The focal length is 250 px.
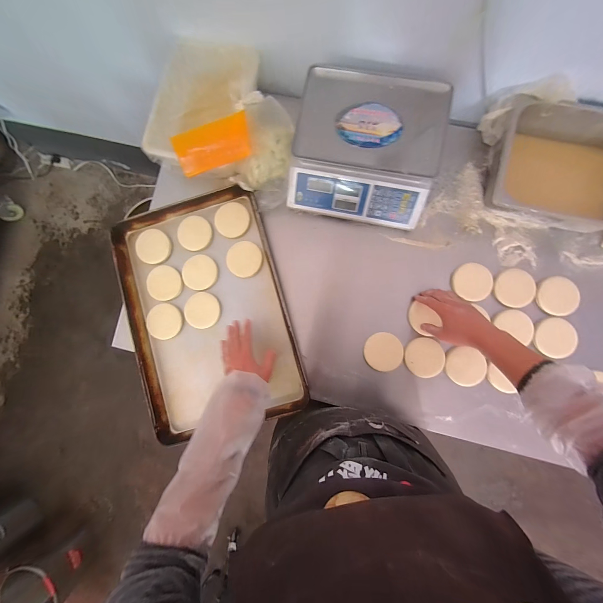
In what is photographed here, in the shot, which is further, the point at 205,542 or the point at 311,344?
the point at 311,344

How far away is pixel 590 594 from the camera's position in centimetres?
16.6

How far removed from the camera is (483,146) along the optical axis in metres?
0.675

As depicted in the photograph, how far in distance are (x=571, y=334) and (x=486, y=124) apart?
21.90 inches

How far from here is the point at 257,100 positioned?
59.0 cm

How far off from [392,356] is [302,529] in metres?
0.462

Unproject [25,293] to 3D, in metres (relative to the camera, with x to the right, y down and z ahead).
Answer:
(-1.767, -0.053, 1.624)

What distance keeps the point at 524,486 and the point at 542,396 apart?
150.8 centimetres

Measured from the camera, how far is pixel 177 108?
66.9cm

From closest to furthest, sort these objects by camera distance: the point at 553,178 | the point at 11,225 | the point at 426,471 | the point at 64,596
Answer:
the point at 426,471 → the point at 553,178 → the point at 64,596 → the point at 11,225

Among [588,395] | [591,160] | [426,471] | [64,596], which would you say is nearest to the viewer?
[588,395]

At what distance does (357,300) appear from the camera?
30.45 inches

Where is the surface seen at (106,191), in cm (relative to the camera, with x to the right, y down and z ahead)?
(-124.9, -70.4, 162.4)

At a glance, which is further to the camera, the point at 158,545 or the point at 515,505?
the point at 515,505

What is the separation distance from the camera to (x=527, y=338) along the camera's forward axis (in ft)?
2.051

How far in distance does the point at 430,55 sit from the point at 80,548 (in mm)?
2624

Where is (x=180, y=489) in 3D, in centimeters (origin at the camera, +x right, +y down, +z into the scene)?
(-18.3, 28.3, 38.2)

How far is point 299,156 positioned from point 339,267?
30.8 cm

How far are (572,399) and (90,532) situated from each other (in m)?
2.358

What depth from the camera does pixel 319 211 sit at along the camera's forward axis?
66.9 centimetres

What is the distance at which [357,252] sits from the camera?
721 millimetres

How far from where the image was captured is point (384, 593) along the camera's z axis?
16.7 centimetres

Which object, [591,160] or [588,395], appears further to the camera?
[591,160]
